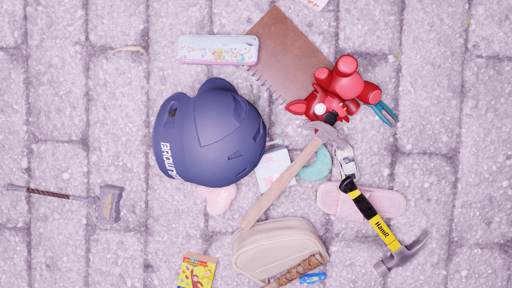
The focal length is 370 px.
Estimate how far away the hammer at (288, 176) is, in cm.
89.7
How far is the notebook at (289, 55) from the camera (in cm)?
94.8
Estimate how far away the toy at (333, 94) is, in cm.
90.8
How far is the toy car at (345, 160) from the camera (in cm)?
96.0
